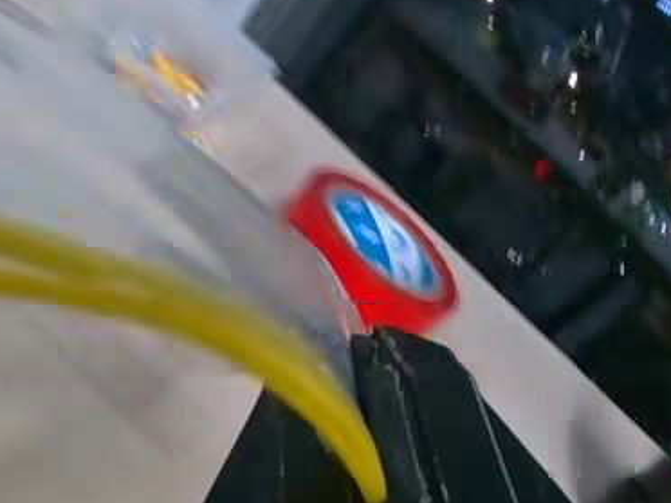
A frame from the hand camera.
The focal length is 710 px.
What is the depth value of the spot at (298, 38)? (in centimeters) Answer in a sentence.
From the lens, the spot at (298, 38) is about 77.5 cm away.
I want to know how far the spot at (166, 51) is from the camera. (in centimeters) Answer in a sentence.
The spot at (166, 51) lies at roughly 45.9 cm from the camera.
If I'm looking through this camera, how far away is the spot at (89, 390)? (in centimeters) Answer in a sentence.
Along the camera's viewing axis, the spot at (89, 390) is 22.8 cm out.
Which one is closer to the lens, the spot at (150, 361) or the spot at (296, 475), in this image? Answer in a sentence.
Between the spot at (150, 361) and the spot at (296, 475), the one closer to the camera is the spot at (296, 475).
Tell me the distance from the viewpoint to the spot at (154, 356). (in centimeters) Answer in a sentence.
Seen from the camera, the spot at (154, 356) lies at a depth of 25.9 cm.
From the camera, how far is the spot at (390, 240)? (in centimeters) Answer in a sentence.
Judging by eye, the spot at (390, 240) is 40.1 cm from the camera.
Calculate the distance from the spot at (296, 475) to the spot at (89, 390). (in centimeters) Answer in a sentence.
From the spot at (296, 475) to the spot at (89, 390) it is 18.4 cm.
